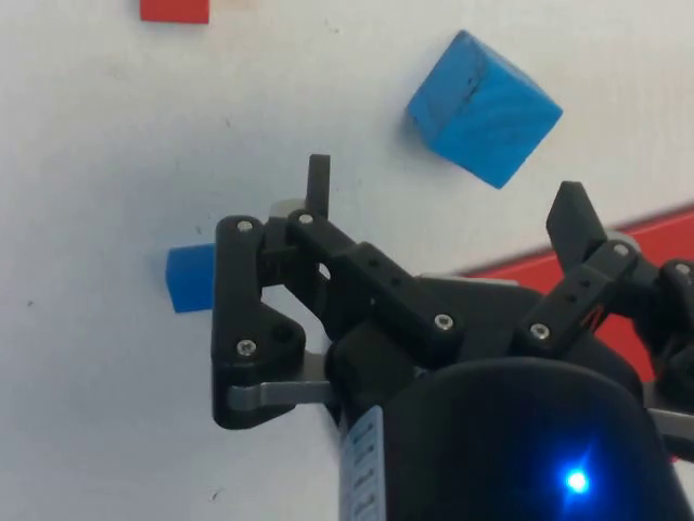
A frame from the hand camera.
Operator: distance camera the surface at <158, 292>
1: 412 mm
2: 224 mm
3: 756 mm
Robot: 1
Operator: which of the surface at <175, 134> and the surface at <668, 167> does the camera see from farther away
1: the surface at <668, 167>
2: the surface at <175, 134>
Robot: 1
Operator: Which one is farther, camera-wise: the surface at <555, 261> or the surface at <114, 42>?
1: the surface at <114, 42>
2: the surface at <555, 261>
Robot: 2
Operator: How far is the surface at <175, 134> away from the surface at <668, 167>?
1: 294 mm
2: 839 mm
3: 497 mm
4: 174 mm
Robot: 1
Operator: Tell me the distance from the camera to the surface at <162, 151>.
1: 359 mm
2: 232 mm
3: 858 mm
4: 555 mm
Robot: 1
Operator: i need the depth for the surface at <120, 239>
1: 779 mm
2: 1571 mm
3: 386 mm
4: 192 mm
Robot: 3
